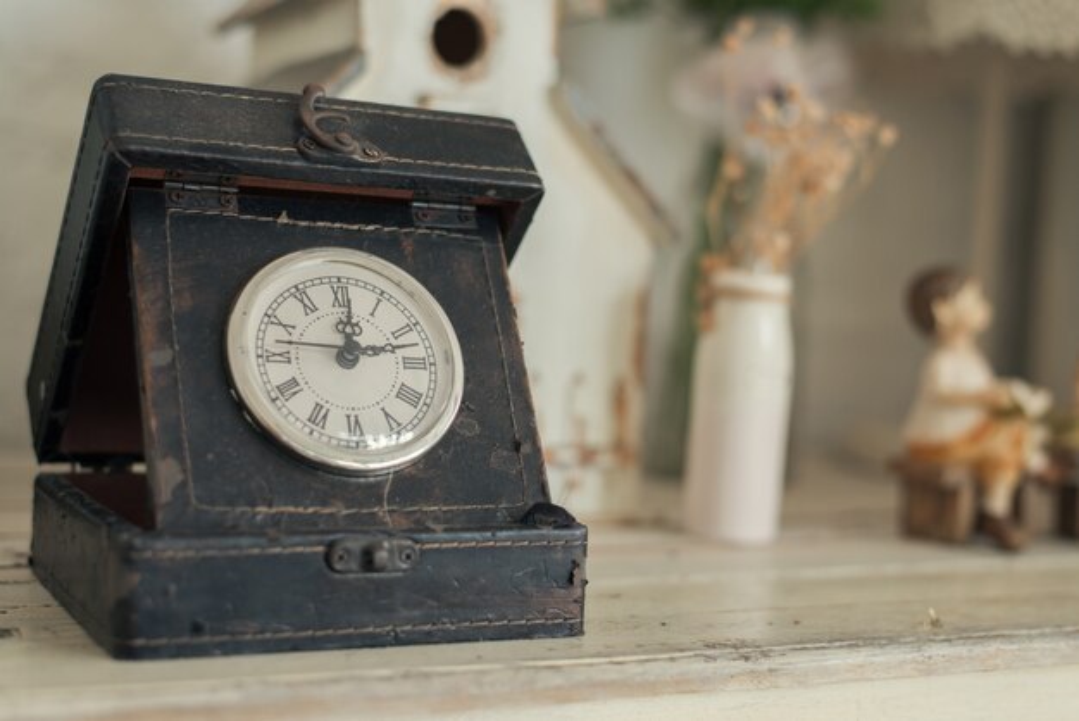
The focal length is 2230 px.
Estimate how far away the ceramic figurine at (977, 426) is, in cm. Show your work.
Edges: (933, 267), (1017, 550)
True span ≈ 10.9 cm
Span in the image = √((1017 - 933)² + (550 - 267)²) = 295 px
Distance from the camera = focal length · true span / span in the image = 2230 · 10.9 / 295 = 82.4 cm
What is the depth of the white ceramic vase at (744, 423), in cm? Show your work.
Edges: (751, 270), (729, 541)
True span ≈ 9.7 cm
Span in the image = √((751 - 729)² + (541 - 270)²) = 272 px
Distance from the camera = focal length · true span / span in the image = 2230 · 9.7 / 272 = 79.5 cm
